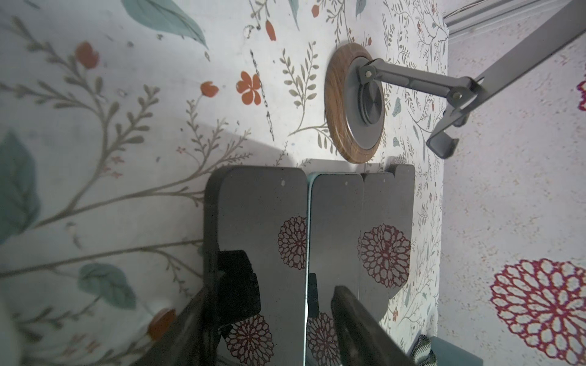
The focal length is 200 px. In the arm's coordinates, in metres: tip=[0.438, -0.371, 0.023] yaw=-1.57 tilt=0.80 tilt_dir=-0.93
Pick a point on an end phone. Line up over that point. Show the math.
End phone: at (263, 215)
Spot straight below the gripper: (262, 291)
Gap right in the image ≈ 0.001 m
Gap up in the image ≈ 0.035 m
Image right, in the arm's axes = (cos(yaw), sin(yaw)) = (cos(-1.57), sin(-1.57)) = (0.001, -1.000)
Image up, in the arm's axes = (-sin(yaw), cos(yaw)) = (1.000, 0.001)
Move = gap right × image right + gap up × image up = 0.001 × (0.001, -1.000) + 0.035 × (1.000, 0.001) = (0.035, -0.001) m
Goal = tip + move = (0.438, -0.371) + (0.035, -0.001) = (0.473, -0.372) m
Distance to move = √(0.035² + (-0.001)²) = 0.035 m
Already lined up (within 0.02 m)? 0.035 ≥ 0.02, so no
